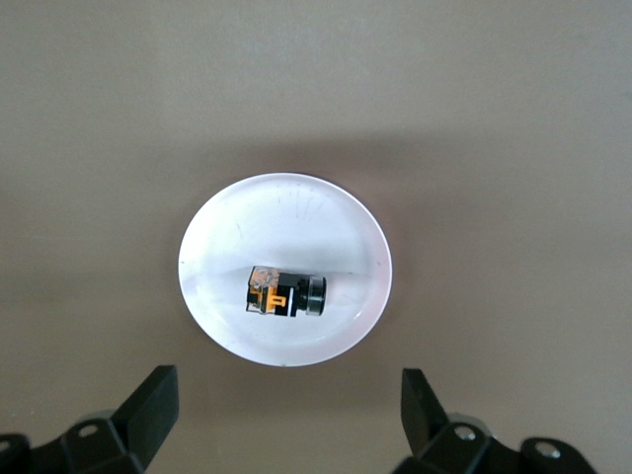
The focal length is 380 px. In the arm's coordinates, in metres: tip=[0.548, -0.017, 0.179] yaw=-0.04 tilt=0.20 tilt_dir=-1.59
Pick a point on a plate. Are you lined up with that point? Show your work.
Plate: at (292, 222)
Going straight down, the gripper lands at: (302, 241)
Offset right in the picture ~ -0.008 m
Offset up in the picture ~ 0.019 m
Picture right, in the arm's axes = (cos(yaw), sin(yaw)) = (cos(-0.04), sin(-0.04)) = (0.999, -0.040)
Picture up, in the arm's axes = (-sin(yaw), cos(yaw)) = (0.040, 0.999)
Move = offset right * picture right + offset up * picture up = -0.008 * (0.999, -0.040) + 0.019 * (0.040, 0.999) = (-0.007, 0.019) m
Target = tip + move = (0.548, -0.017) + (-0.007, 0.019) = (0.541, 0.002) m
Length of the move = sqrt((-0.007)**2 + 0.019**2) = 0.02025 m
Lined up (within 0.02 m)? 0.02025 >= 0.02, so no
